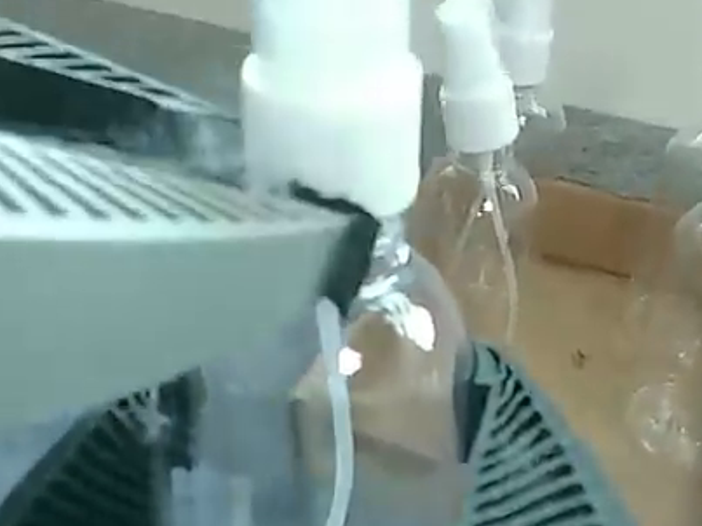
depth to the surface at column 668, row 68 (mm) ... 427
the surface at column 204, row 478 depth (from camera) (mm) ... 106
nearest to cam (the surface at column 488, row 255|the surface at column 617, row 380) ... surface at column 488, row 255
lens-to-surface at column 373, row 453 distance (mm) ... 105
camera range gap the surface at column 681, row 455 over the surface at column 333, row 418 (mm) ... 174
the surface at column 333, row 418 ↔ the surface at column 617, row 380 distance (mm) ... 226
the surface at column 373, row 453 → the surface at column 681, row 455 length (mm) ... 208
